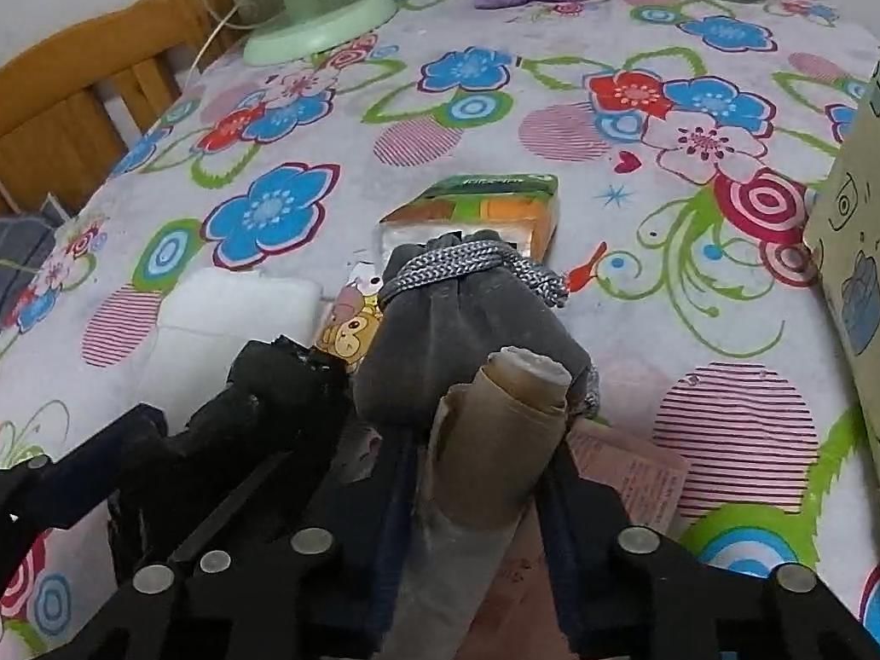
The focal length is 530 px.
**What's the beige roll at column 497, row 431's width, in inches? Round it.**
About 1 in across.

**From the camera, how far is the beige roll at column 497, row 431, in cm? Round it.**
The depth is 10 cm.

